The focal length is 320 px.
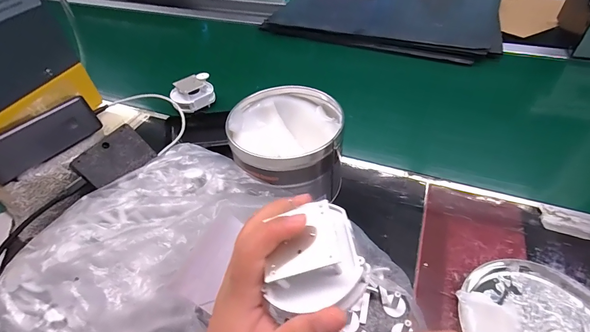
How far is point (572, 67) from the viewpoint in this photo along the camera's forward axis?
615mm

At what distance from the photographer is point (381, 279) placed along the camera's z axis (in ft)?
1.004

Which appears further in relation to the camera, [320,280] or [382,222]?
[382,222]

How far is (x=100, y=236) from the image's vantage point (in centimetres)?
28.9

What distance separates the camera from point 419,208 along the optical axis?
0.375 m

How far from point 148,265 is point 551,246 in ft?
1.295

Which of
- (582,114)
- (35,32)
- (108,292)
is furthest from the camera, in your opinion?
(582,114)

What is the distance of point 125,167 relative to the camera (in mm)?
385

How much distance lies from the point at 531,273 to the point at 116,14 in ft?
3.842

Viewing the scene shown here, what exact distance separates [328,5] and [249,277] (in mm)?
799

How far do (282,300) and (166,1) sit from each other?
1.132m

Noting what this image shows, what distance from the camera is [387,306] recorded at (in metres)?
0.297

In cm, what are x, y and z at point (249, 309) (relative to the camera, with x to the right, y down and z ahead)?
(-2.6, 8.3, 18.5)

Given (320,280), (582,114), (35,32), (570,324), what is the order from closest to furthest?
(320,280) → (570,324) → (35,32) → (582,114)

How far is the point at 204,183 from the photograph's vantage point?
34.3 centimetres

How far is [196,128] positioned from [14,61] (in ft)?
0.837

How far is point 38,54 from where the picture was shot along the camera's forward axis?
1.510 feet

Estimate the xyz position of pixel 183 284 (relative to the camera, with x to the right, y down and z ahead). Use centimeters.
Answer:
(-9.1, 9.6, 25.8)

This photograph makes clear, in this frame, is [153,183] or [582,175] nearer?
[153,183]

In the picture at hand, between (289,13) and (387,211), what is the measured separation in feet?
1.969

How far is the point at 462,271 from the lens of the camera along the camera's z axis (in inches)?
12.51

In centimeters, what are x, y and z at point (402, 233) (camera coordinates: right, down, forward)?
(11.9, 7.5, 35.2)
